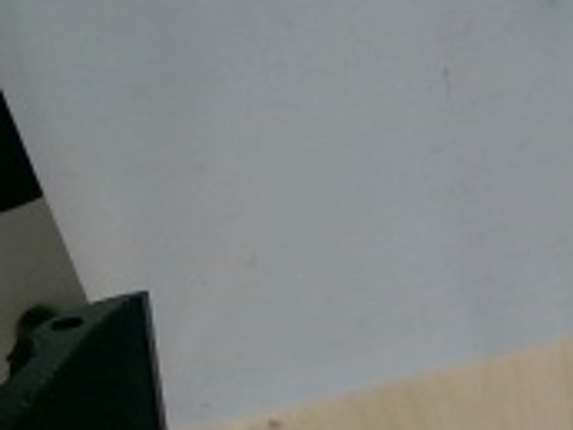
Along the camera's viewing axis, the table located at (568, 408) is 495 mm out.
The depth of the spot at pixel (216, 34) is 412 mm.
Seen from the camera, the spot at pixel (154, 77) lies at a depth of 420 mm.
The distance from the camera to the spot at pixel (508, 114) comes out to 419 mm.
The spot at pixel (203, 233) appears at a camera distance of 444 mm.
